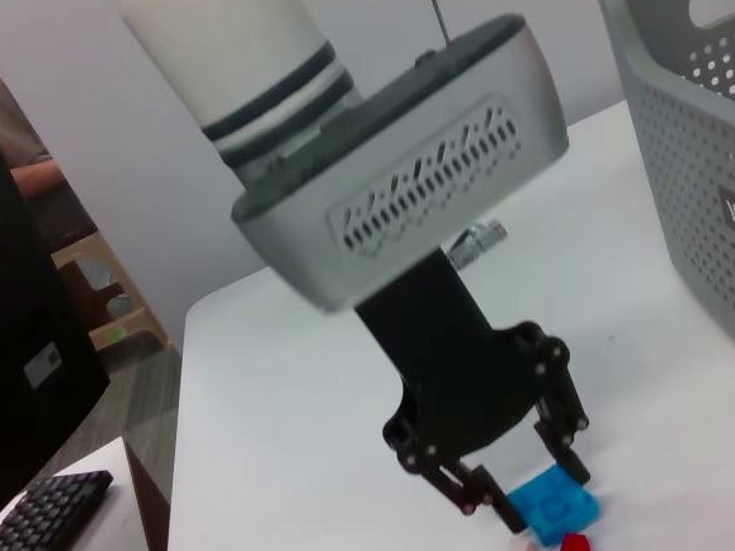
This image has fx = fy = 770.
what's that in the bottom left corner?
a black keyboard

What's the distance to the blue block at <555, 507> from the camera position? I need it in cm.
36.1

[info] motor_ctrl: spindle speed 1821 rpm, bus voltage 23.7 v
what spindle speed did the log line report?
the log reported a spindle speed of 1821 rpm.

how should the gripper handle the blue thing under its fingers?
close gently around its sides

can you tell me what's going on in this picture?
a robot arm with a black two-finger gripper is reaching down to small blue and red objects on a white table, with a gray perforated basket off to the right.

